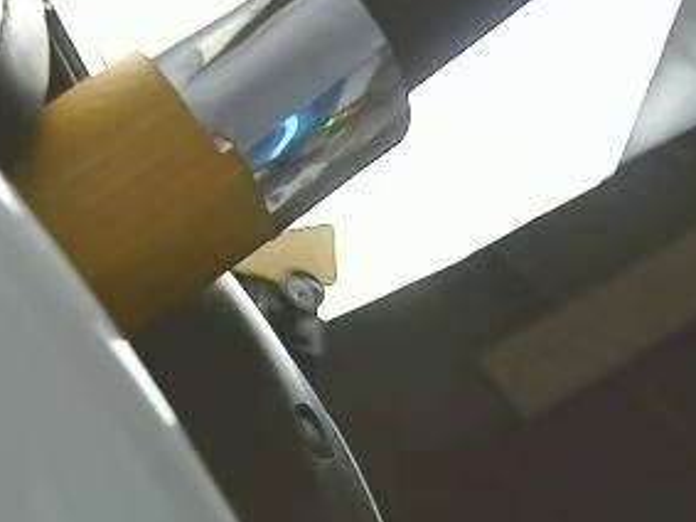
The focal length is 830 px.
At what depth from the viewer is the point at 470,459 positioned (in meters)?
1.952

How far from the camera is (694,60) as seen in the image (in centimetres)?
64.6

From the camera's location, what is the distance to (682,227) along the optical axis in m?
2.004

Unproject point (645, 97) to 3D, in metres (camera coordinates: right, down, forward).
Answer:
(0.229, -0.126, 0.676)

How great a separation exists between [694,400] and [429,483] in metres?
0.641

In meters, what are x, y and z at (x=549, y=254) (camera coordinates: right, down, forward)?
(0.469, -0.011, 2.019)

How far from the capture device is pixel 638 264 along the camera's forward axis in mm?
1931

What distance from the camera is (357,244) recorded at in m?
0.609

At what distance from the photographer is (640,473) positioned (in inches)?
74.75

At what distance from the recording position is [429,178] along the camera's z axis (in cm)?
59.8

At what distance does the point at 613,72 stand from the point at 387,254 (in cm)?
20.9

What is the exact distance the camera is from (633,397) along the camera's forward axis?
1.981 m

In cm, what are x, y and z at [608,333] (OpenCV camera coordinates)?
(56.8, 16.4, 187.4)

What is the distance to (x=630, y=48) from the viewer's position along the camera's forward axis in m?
0.614
